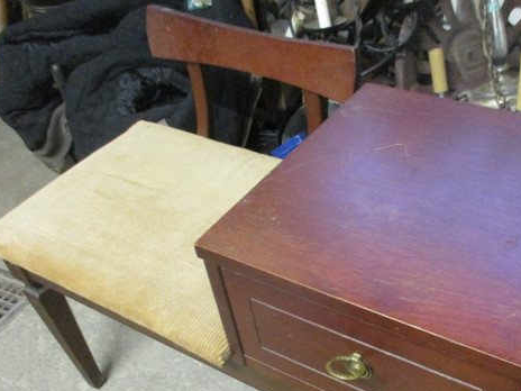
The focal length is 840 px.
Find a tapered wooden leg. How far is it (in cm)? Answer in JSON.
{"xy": [62, 326], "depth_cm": 135.9}
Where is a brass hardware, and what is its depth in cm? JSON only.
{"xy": [348, 367], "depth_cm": 88.6}
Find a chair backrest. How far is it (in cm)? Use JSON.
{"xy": [252, 58], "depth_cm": 127.4}
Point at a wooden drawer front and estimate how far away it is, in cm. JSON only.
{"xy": [392, 363], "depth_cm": 84.8}
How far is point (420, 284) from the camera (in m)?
0.82
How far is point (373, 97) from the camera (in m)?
1.09
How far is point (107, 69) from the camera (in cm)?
189.5
